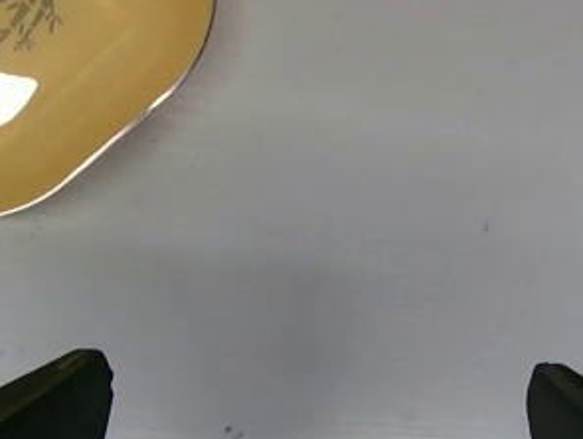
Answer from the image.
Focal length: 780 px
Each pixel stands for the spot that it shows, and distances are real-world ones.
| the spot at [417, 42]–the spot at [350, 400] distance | 0.155 m |
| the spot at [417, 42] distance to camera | 0.326 m |
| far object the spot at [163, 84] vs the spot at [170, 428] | the spot at [170, 428] |
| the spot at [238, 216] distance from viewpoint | 0.317 m |
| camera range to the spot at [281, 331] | 0.326 m |
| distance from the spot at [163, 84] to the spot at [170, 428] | 0.141 m |
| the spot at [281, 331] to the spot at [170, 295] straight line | 0.048 m |
